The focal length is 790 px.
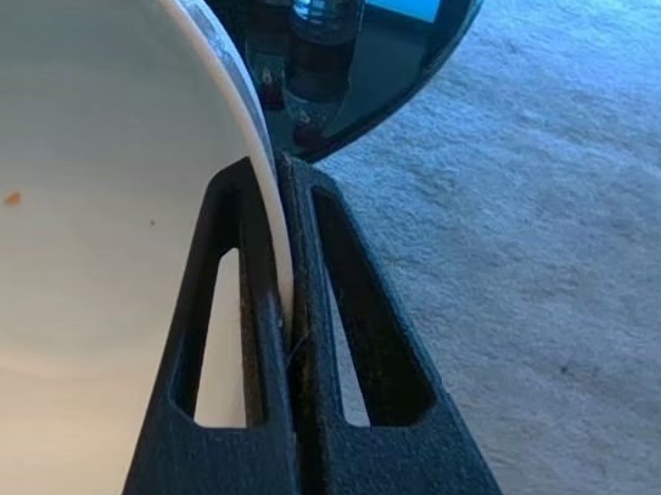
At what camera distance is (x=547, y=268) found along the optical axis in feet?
3.52

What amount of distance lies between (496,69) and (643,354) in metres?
0.54

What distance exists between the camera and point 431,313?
1.00 meters

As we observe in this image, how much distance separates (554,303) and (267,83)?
591 mm

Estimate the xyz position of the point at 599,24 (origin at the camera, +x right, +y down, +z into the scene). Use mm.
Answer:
(464, -393, 1451)

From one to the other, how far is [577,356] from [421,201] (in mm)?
291

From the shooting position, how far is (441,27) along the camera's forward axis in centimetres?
64.2

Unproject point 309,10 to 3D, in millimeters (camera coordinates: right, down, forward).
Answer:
(-19, -196, 647)

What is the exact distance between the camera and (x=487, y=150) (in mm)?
1228

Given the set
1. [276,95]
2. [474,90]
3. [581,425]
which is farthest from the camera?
[474,90]

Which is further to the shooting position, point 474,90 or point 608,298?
point 474,90

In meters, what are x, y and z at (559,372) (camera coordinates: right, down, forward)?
(0.261, 0.146, 0.977)

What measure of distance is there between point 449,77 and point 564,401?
0.58 metres

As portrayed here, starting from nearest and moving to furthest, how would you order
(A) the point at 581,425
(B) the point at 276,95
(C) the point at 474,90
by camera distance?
1. (B) the point at 276,95
2. (A) the point at 581,425
3. (C) the point at 474,90

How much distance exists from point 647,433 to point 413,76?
0.56 m

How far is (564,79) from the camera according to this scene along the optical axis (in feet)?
4.38

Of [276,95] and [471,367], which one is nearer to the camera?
[276,95]

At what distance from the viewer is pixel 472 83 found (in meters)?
1.32

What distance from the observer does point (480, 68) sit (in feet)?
4.39

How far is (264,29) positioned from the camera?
2.042 feet

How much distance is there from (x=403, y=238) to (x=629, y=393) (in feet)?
1.06

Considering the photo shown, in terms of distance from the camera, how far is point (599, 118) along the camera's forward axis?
128.4cm
